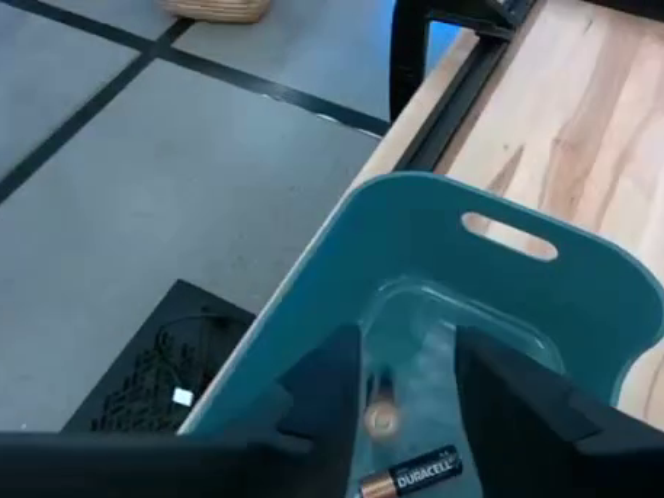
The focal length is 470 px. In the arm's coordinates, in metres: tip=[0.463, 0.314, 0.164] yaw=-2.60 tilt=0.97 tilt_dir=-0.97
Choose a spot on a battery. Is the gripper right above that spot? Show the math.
Battery: at (410, 479)
Going straight down, the gripper lands at: (414, 476)
Error right in the picture ≈ -0.002 m
Error up in the picture ≈ -0.002 m
Picture right, in the arm's axes = (cos(yaw), sin(yaw)) = (cos(-2.60), sin(-2.60)) = (-0.857, -0.516)
Picture up, in the arm's axes = (-sin(yaw), cos(yaw)) = (0.516, -0.857)
Move = error right · picture right + error up · picture up = -0.002 · (-0.857, -0.516) + (-0.002) · (0.516, -0.857) = (0.001, 0.003) m
Goal = tip + move = (0.463, 0.314) + (0.001, 0.003) = (0.464, 0.317) m
Distance to move = √(0.001² + 0.003²) = 0.003 m
Lined up (within 0.02 m)? 0.003 < 0.02, so yes
